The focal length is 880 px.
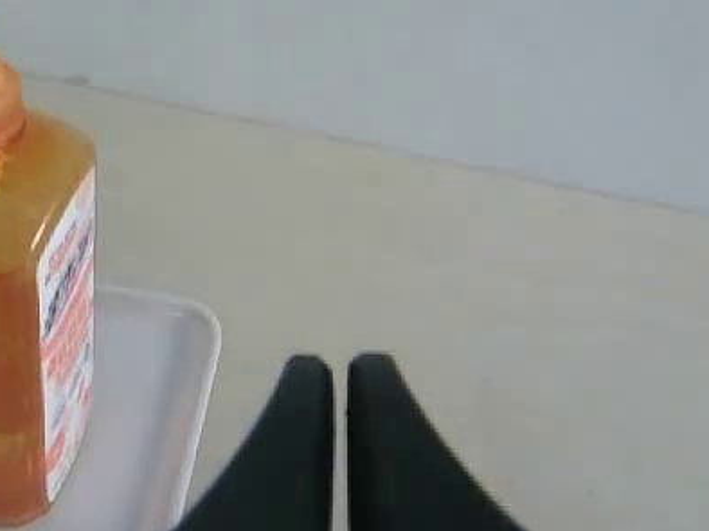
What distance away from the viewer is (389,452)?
0.09m

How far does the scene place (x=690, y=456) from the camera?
577mm

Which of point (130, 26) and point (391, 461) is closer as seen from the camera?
point (391, 461)

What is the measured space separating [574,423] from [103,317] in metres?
0.31

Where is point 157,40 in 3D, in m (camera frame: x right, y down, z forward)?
(-0.154, -0.176, 0.681)

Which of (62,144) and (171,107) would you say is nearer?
(62,144)

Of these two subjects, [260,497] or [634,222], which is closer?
[260,497]

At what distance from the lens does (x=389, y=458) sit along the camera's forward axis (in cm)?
9.0

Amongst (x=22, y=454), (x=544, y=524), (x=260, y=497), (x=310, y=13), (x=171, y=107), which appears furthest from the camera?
(x=171, y=107)

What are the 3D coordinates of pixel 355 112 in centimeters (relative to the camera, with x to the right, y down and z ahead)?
(0.1, -12.4, 71.2)

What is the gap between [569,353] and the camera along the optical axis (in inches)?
24.37

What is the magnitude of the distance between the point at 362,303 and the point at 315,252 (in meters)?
0.06

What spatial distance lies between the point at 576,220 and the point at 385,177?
159 millimetres

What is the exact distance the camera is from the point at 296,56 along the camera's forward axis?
677mm

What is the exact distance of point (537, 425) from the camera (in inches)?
22.52

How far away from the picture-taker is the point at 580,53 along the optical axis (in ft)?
2.13

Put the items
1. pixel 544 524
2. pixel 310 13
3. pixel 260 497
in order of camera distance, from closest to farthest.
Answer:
1. pixel 260 497
2. pixel 544 524
3. pixel 310 13

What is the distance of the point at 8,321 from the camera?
0.36 meters

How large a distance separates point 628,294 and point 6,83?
19.21 inches

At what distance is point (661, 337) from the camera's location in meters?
0.65

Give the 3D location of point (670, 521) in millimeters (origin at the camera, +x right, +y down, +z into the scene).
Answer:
(185, 148, 541)

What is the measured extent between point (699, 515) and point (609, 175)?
0.942 ft

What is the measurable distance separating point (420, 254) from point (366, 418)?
22.26 inches
